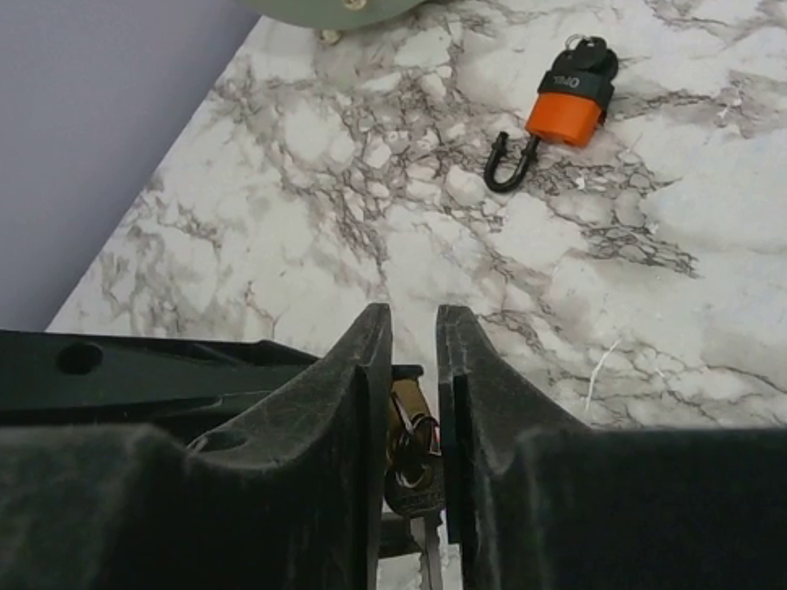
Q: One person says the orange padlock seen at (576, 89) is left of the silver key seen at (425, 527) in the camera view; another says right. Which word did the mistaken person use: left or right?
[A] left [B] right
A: A
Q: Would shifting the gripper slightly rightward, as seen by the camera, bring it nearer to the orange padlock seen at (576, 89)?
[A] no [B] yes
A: B
